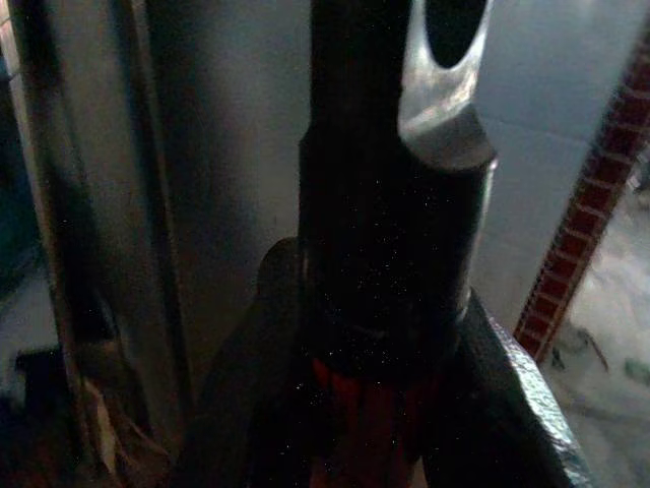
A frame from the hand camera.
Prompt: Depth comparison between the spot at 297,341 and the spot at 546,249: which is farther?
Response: Probably the spot at 546,249.

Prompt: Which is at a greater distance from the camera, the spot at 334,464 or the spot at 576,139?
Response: Farther: the spot at 576,139

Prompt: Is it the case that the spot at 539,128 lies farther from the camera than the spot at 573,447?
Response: Yes.

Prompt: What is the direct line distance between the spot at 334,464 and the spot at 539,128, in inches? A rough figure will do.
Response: It comes to 28in.

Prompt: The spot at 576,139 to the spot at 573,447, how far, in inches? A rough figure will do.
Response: Estimated: 28in.

